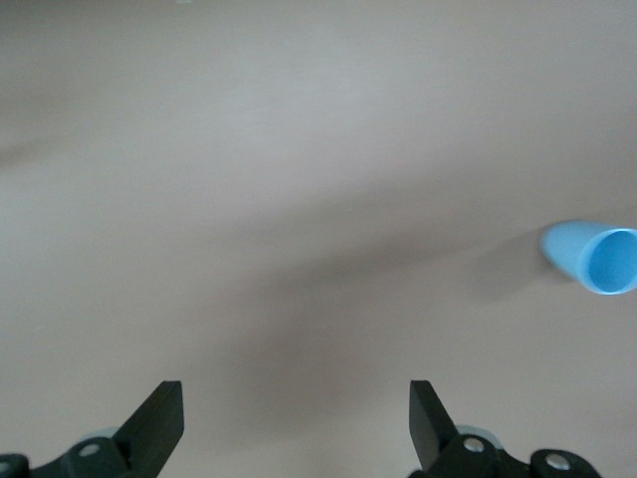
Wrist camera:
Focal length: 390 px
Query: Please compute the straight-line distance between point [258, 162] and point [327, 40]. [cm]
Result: 17.0 centimetres
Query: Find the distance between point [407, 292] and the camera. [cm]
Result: 55.0 centimetres
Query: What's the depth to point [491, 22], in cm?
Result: 45.6 centimetres
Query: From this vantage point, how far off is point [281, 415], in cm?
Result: 60.1 centimetres
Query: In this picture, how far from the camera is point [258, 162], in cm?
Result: 50.0 centimetres
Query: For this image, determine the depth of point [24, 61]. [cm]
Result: 46.6 centimetres
